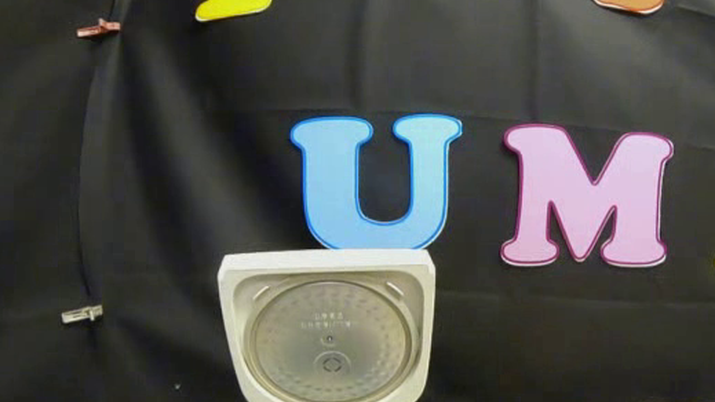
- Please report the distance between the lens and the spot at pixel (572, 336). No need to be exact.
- 77 cm.
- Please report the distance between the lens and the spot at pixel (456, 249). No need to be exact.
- 82 cm.
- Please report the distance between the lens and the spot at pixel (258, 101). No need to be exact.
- 88 cm.
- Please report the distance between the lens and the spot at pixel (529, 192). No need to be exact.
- 80 cm.
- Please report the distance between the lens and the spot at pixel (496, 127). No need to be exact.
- 81 cm.
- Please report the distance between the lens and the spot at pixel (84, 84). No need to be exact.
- 87 cm.
